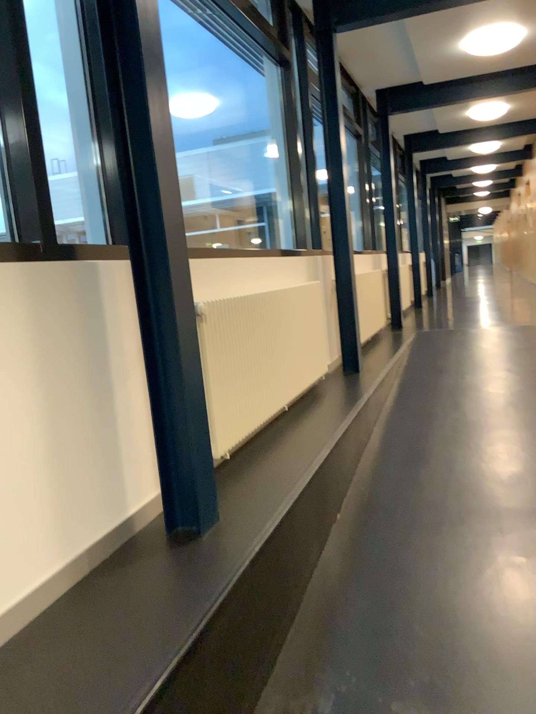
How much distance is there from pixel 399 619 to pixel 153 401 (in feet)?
4.19

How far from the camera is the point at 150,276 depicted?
217 centimetres

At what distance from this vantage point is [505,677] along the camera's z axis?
1.97 metres

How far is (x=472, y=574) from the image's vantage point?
2.53 m

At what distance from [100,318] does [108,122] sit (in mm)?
818

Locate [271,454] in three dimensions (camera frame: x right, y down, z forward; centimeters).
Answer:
(2, 55, 310)

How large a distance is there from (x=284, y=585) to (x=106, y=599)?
0.78 metres

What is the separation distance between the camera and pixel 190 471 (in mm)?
2193

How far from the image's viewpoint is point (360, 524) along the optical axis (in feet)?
10.0

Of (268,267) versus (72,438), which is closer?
(72,438)

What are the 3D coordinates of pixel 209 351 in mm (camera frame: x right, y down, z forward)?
(-270, 11, 2783)

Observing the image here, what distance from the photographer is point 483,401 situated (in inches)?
181

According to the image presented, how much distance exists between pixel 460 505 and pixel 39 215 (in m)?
2.47

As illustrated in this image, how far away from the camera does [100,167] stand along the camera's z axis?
7.93 ft

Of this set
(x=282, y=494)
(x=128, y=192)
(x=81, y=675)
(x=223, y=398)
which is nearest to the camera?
(x=81, y=675)

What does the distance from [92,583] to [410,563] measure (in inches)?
56.7

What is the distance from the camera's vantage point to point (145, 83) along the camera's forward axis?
2.01 metres

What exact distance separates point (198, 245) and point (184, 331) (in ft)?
3.25

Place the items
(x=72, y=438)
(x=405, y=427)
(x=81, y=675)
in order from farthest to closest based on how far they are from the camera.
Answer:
(x=405, y=427) → (x=72, y=438) → (x=81, y=675)

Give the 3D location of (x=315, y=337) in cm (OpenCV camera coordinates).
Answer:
(37, -9, 448)

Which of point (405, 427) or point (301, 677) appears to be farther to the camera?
point (405, 427)

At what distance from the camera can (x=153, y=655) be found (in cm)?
152

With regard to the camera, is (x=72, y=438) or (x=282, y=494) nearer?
(x=72, y=438)
